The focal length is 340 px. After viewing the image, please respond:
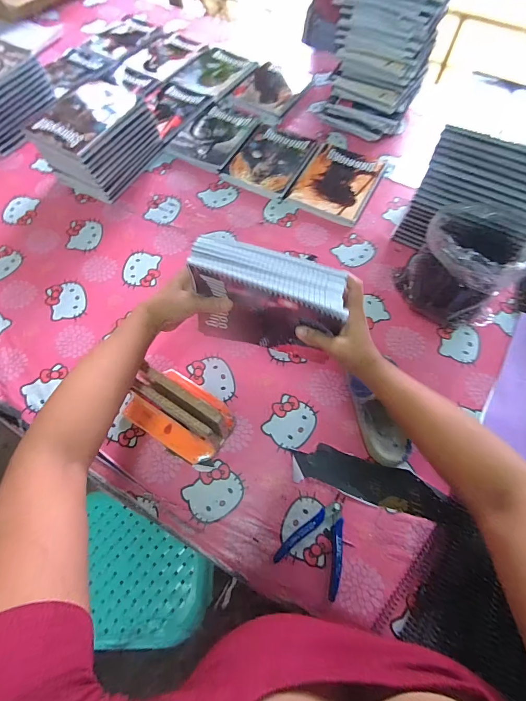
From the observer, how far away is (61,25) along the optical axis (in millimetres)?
1069

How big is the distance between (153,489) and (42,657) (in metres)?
0.332

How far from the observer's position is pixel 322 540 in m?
0.470

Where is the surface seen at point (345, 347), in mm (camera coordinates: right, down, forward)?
(102, -4, 429)

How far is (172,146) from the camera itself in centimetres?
80.1

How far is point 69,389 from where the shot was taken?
0.350 m

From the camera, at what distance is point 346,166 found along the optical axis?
77.3 cm

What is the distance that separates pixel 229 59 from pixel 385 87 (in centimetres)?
47.0

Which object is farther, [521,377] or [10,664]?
[521,377]

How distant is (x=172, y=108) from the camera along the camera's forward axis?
85.5cm

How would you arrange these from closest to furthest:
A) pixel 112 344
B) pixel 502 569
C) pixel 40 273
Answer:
1. pixel 502 569
2. pixel 112 344
3. pixel 40 273

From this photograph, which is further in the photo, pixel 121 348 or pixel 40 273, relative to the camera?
pixel 40 273

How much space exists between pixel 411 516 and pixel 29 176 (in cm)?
101.0

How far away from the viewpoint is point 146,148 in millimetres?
755

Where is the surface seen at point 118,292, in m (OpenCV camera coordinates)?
(-0.274, -0.110, 0.652)

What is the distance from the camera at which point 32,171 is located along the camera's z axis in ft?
2.576

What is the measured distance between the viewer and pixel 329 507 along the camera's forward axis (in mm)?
486

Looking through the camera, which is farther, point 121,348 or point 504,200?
point 504,200

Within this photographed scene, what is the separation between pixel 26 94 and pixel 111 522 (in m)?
0.959

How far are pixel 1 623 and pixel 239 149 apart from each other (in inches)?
33.88

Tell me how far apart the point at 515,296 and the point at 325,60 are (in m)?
0.987

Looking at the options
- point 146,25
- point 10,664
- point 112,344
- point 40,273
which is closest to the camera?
point 10,664

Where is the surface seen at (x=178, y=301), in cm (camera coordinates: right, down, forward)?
(-11.0, -6.4, 44.8)
